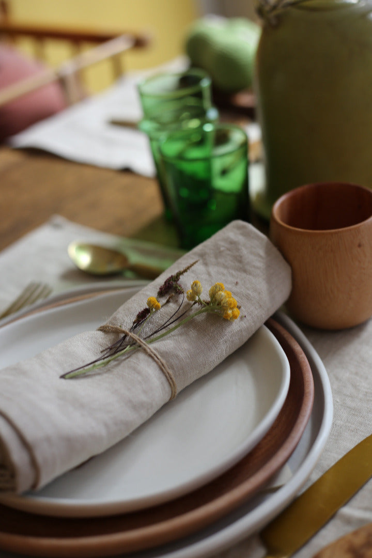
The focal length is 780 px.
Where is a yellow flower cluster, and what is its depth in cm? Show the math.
Position in the image: (216, 299)
Edge pixels: (191, 287), (239, 312)
Size in the image = sqrt((239 - 191)^2 + (312 - 287)^2) = 54 px
Real size: about 3.4 cm
Distance from the camera = focal length * real size / size in the image = 780 * 3.4 / 54 = 49.1 cm
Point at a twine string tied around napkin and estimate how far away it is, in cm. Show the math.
Position in the image: (147, 351)
Edge pixels: (104, 323), (176, 384)
Size in the image = sqrt((176 - 104)^2 + (384 - 323)^2) = 94 px
Real size: about 5.5 cm
Distance from the camera = focal length * real size / size in the image = 780 * 5.5 / 94 = 45.6 cm
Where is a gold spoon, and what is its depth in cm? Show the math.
Position in the image: (106, 260)
Edge pixels: (67, 250), (159, 274)
Size in the image = sqrt((159 - 67)^2 + (274 - 250)^2) = 95 px
Real size: about 7.8 cm
Distance from the camera = focal length * real size / size in the image = 780 * 7.8 / 95 = 64.0 cm
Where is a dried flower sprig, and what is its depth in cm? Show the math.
Position in the image: (170, 323)
Edge pixels: (62, 375), (224, 287)
Size in the image = sqrt((224 - 62)^2 + (375 - 287)^2) = 184 px
Real size: about 11.4 cm
Distance from the camera = focal length * real size / size in the image = 780 * 11.4 / 184 = 48.3 cm
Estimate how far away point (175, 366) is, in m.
0.462
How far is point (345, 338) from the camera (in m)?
0.535
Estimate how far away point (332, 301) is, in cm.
51.4
